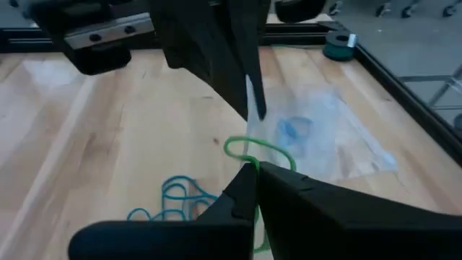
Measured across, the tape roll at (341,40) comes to 5.4 centimetres.
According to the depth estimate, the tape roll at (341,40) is 49.1 centimetres from the camera.
